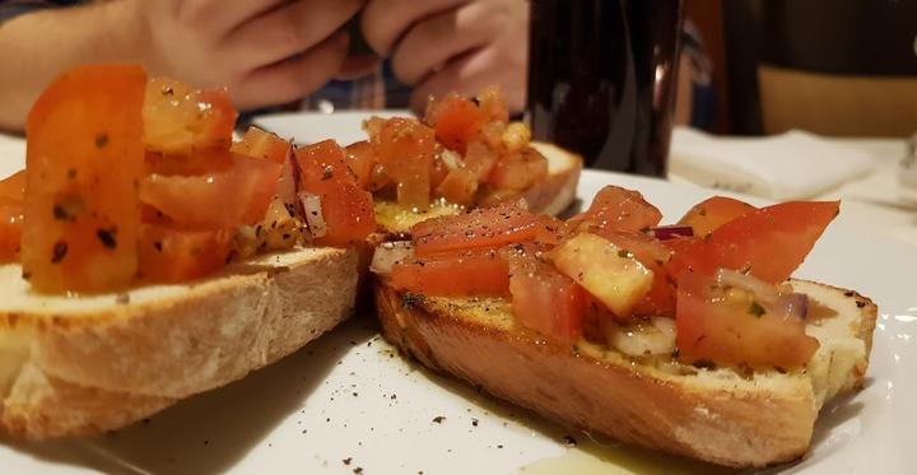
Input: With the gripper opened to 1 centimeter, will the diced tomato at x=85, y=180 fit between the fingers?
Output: Nope.
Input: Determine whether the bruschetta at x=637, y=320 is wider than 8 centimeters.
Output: Nope.
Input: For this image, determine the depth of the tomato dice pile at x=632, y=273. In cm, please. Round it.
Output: 26 centimeters.
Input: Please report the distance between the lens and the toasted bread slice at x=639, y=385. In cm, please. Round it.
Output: 25 centimeters.
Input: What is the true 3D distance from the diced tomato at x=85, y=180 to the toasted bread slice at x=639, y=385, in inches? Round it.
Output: 5 inches.
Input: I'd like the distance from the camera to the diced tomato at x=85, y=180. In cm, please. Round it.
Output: 25 centimeters.
